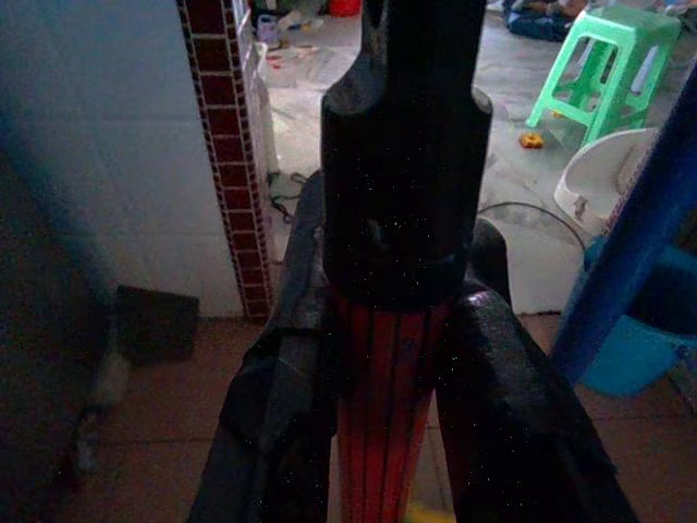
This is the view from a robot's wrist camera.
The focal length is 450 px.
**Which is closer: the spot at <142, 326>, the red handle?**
the red handle

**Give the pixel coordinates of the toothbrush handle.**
I can't tell, because I don't see any toothbrush handle.

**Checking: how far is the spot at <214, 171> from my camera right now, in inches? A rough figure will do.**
29 in

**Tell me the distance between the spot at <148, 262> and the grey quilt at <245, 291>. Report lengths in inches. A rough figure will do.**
I'd need a view that shows the grey quilt, and this one doesn't.

